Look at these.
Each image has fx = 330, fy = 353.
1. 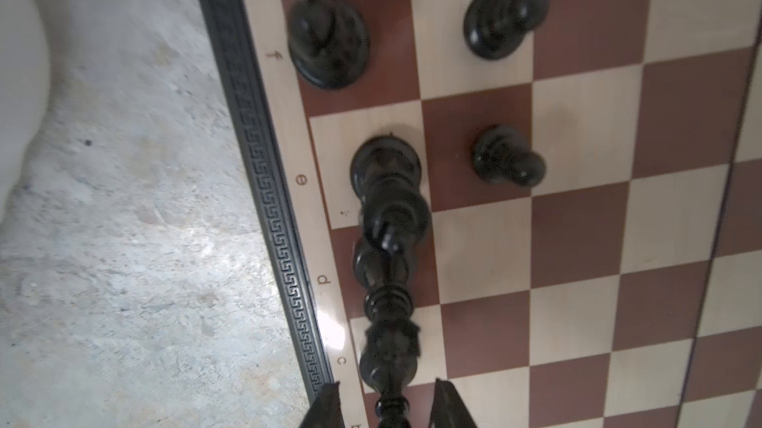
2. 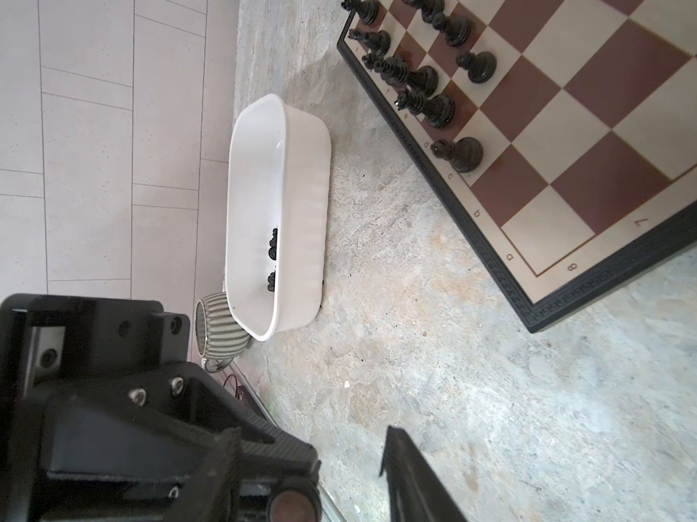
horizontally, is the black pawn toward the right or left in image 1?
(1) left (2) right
(2)
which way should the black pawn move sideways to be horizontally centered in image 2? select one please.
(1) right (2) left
(2)
